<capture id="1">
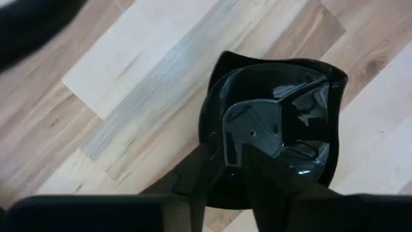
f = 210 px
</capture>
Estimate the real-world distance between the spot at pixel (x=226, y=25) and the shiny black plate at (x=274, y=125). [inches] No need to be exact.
I get 3 inches.
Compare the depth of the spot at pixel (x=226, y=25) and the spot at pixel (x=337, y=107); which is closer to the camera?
The spot at pixel (x=337, y=107) is nearer.
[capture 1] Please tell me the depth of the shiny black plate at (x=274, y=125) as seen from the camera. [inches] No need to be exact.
It's 4 inches away.
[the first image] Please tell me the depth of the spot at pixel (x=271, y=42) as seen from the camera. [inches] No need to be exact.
Maybe 6 inches.
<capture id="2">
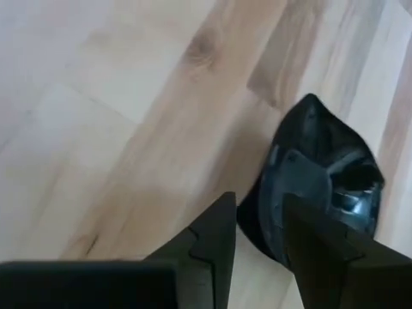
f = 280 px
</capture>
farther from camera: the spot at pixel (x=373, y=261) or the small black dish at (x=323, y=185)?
The small black dish at (x=323, y=185) is further.
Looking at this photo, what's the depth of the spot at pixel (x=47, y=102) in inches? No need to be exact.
Approximately 6 inches.
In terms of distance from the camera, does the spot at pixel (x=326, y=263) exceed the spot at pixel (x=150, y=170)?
No
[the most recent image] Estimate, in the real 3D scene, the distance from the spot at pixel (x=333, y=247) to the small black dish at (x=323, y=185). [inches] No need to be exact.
I get 4 inches.
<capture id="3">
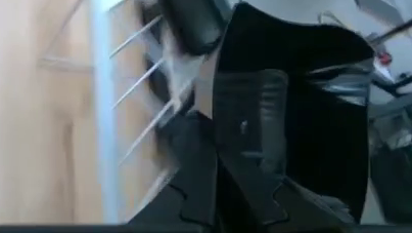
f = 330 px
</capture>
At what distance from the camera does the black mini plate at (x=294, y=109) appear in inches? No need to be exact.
About 5 inches.
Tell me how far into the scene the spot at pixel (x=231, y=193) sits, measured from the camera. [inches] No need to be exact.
Looks like 3 inches.
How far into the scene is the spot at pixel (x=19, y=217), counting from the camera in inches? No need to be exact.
That's 11 inches.
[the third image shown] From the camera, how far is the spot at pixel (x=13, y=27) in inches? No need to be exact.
13 inches from the camera.
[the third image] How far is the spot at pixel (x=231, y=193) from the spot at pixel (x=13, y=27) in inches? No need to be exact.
They're about 13 inches apart.
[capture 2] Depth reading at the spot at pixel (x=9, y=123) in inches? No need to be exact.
That's 5 inches.
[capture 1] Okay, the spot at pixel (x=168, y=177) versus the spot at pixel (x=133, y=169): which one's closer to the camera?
The spot at pixel (x=168, y=177) is closer.
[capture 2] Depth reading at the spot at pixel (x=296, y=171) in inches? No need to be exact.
6 inches.
